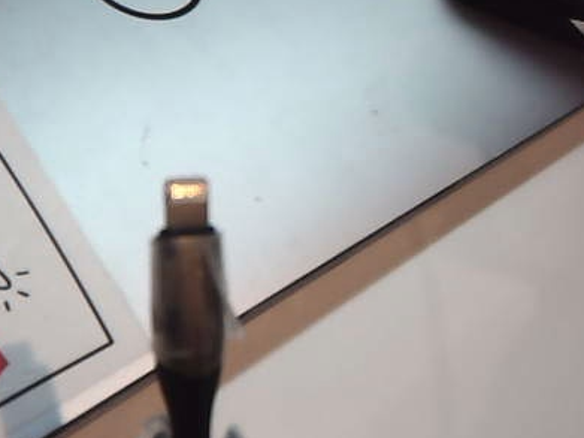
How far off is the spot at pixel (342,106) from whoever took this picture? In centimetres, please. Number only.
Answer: 22.3
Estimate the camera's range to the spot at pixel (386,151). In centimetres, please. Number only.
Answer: 22.0
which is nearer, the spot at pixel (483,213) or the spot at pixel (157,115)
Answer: spot at pixel (157,115)
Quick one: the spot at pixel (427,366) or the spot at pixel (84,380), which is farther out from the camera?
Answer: spot at pixel (427,366)
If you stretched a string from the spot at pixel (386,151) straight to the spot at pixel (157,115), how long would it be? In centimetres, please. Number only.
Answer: 7.4
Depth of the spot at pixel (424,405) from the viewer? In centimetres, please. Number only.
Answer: 20.4
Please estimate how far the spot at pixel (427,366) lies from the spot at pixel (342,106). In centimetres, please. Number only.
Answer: 8.6
